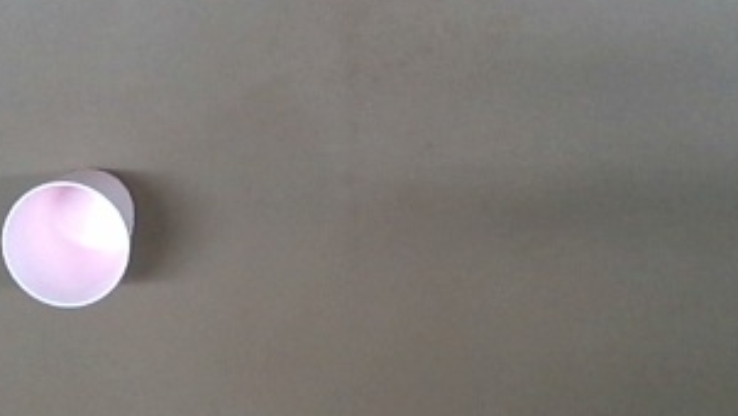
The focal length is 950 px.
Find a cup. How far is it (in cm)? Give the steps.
Pixel: (72, 226)
Edge pixels: (3, 238), (130, 238)
Span in pixels = 130 - 3 = 127 px
True span ~ 8.3 cm
Depth = focal length * true span / span in pixels = 950 * 8.3 / 127 = 62.1 cm
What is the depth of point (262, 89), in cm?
62.4
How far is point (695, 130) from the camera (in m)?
0.62
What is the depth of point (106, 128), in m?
0.63
